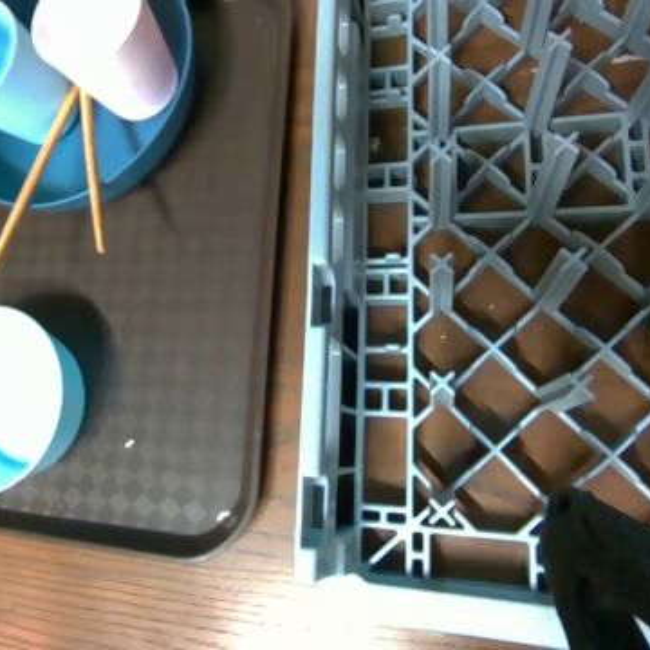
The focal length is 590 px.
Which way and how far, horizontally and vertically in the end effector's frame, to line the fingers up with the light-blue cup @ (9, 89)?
left: 16.1 centimeters / up: 5.1 centimeters
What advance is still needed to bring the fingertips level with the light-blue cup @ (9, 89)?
34.5 centimeters
